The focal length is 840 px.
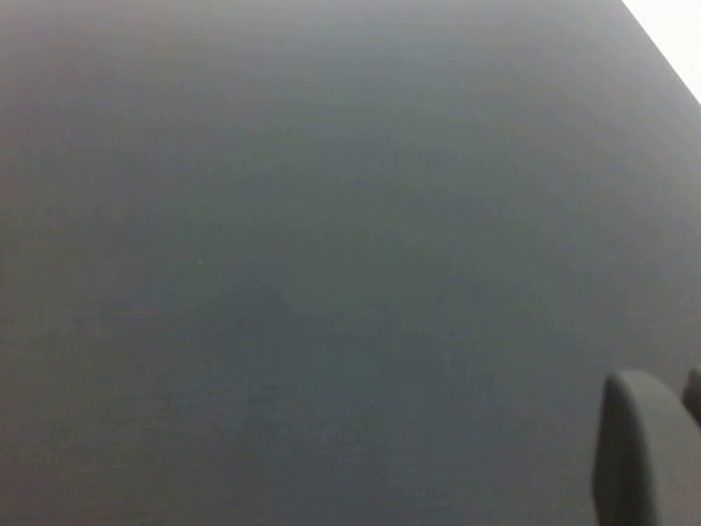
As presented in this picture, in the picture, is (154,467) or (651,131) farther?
(651,131)

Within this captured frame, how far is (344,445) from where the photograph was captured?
0.906 feet

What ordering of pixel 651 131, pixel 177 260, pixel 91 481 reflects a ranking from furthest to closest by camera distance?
1. pixel 651 131
2. pixel 177 260
3. pixel 91 481

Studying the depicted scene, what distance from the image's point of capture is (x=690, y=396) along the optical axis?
4.21 inches

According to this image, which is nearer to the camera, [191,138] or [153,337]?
[153,337]

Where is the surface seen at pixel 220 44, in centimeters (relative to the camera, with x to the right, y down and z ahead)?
(-7.1, -12.1, 46.7)

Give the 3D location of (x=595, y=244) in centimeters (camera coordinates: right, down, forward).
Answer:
(10.7, -0.8, 37.2)

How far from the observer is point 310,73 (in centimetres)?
45.5

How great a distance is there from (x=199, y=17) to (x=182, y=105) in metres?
0.096

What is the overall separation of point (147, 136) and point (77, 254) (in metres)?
0.086

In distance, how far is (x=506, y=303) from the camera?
0.336 meters

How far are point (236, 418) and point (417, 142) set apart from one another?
191mm

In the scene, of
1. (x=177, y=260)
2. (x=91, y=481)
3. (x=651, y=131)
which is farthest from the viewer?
(x=651, y=131)

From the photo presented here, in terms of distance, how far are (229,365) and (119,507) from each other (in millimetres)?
63

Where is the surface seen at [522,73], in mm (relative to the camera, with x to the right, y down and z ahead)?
(98, -108, 484)

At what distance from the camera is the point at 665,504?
3.32 inches

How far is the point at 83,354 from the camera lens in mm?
291

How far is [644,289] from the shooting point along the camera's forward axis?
354mm

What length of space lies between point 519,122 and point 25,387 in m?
0.279

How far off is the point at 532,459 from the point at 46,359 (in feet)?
0.548

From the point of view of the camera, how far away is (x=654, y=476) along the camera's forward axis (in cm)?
9.0

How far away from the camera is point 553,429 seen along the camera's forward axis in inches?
11.48
